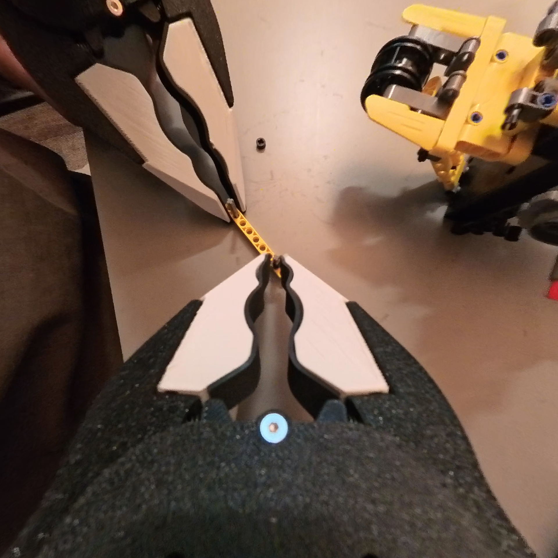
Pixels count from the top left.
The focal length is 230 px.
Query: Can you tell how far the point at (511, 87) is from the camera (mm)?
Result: 110
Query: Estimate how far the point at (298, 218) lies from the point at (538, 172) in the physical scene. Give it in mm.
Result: 130
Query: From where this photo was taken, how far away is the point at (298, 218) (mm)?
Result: 183
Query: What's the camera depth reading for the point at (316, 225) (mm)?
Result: 182
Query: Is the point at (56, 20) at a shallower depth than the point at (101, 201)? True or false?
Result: True.
